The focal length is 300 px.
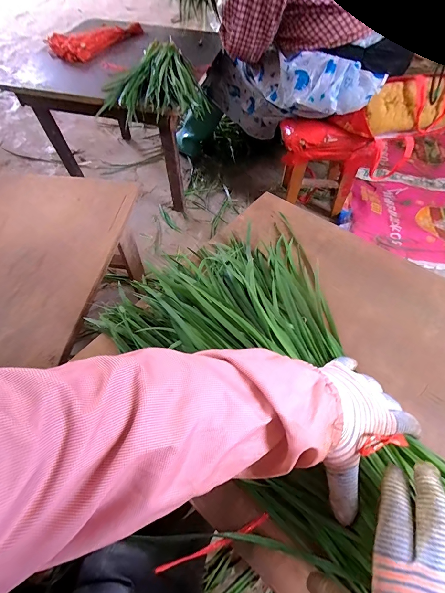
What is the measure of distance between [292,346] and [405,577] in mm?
209

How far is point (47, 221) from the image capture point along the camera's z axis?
24.85 inches

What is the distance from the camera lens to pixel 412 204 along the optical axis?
47.82 inches

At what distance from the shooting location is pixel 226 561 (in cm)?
60.0

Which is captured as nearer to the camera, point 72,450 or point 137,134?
point 72,450

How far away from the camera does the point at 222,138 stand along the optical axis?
56.36 inches

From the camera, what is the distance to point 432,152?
143.3 cm

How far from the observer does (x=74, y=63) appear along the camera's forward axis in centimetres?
105.6

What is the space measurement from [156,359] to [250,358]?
8.2cm

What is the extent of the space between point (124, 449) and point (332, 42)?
3.381 feet

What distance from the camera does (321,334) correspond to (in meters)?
0.394

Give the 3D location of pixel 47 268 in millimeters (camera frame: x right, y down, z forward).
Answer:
(-331, -54, 561)

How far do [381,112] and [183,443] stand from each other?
1.005 metres

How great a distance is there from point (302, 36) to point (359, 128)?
0.284 m

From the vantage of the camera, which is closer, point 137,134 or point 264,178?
point 264,178

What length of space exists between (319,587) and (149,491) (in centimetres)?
17.9

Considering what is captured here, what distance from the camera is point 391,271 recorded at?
1.583 feet

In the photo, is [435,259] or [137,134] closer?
[435,259]

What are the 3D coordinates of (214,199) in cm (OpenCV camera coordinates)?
(-3.3, -40.2, 123.3)

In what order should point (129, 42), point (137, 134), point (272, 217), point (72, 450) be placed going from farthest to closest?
point (137, 134) > point (129, 42) > point (272, 217) > point (72, 450)

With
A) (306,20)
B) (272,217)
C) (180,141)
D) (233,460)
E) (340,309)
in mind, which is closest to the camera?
(233,460)

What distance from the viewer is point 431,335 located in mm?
422

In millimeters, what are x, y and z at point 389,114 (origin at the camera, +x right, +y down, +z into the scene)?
(473, -515, 840)
